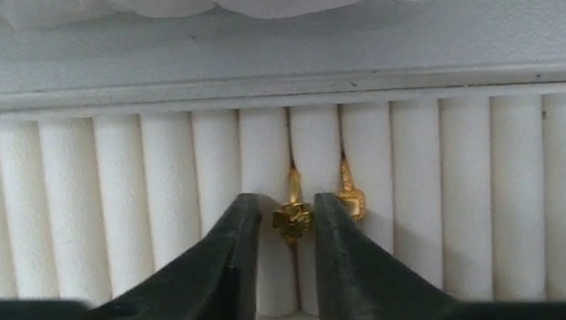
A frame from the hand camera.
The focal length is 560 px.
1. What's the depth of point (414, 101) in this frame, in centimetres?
14.6 cm
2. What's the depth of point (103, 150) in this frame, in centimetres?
15.5 cm
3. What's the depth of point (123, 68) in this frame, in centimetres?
13.7 cm
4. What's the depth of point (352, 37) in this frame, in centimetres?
13.0 cm
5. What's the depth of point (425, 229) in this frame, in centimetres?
14.9 cm
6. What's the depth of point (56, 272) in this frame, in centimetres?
15.9 cm
